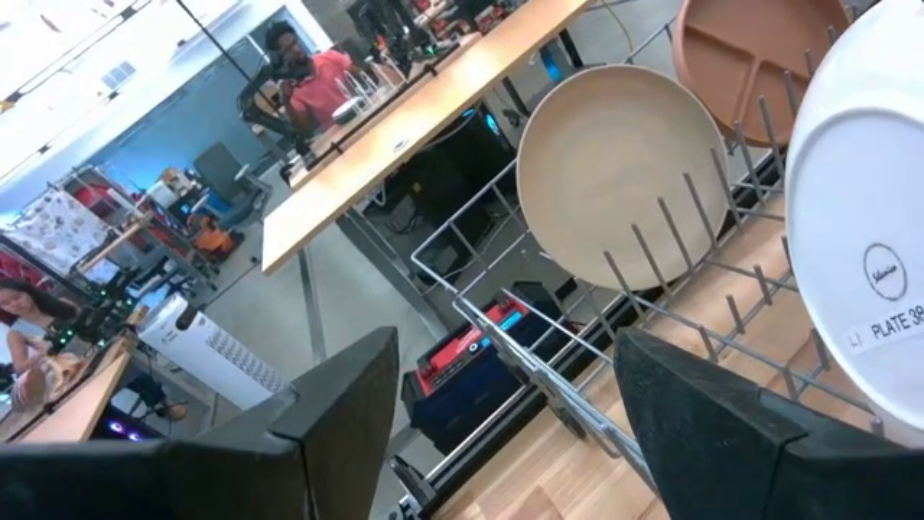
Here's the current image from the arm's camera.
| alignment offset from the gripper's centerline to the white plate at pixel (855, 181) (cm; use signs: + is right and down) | [14.9, -2.3] |
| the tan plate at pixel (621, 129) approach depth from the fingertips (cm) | 33.0 |
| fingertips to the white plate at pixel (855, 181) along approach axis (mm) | 94 |
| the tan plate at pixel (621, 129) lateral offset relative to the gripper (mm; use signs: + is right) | 125 |
